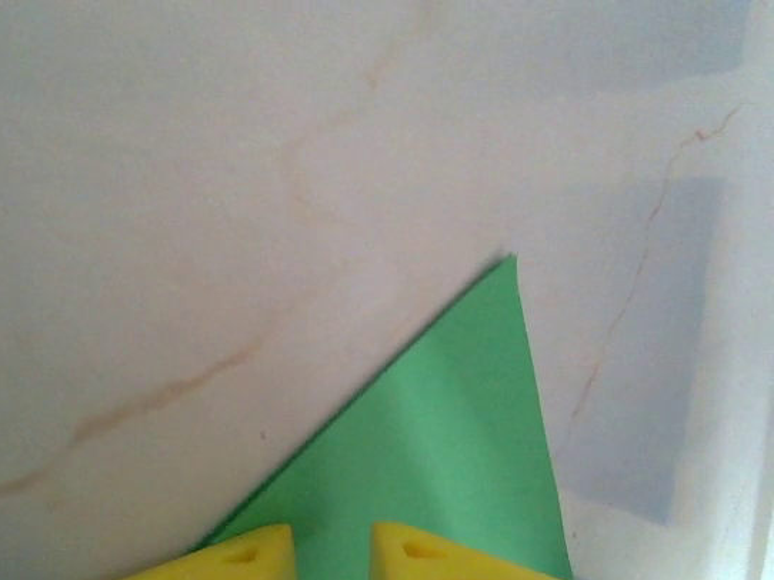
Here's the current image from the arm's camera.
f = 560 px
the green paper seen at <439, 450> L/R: right
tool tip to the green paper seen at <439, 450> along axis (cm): 2.5
